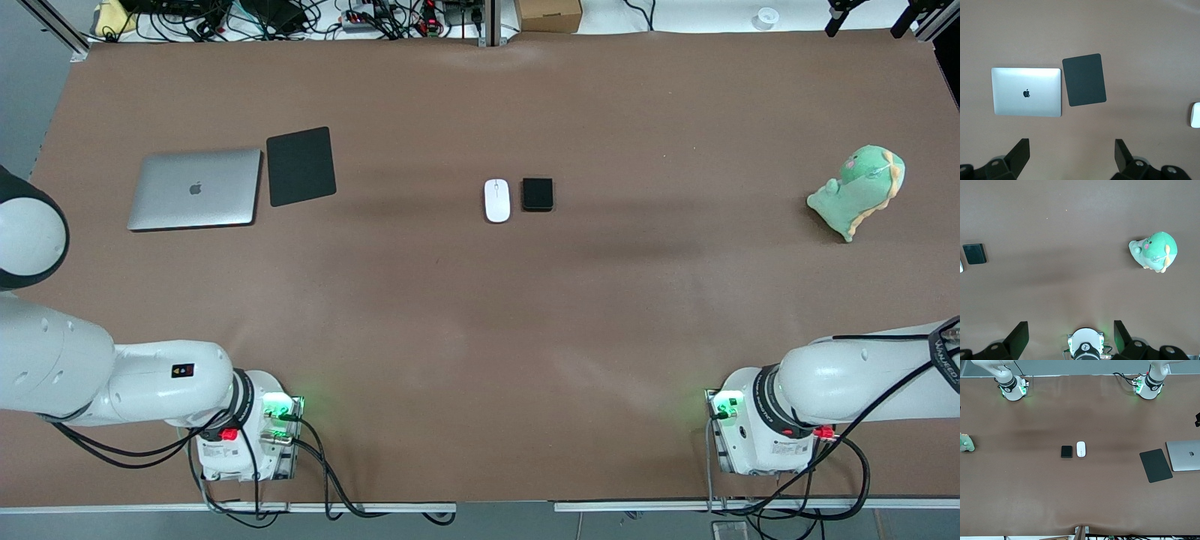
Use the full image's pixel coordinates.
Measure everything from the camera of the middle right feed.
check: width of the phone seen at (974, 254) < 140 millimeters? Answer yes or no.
Yes
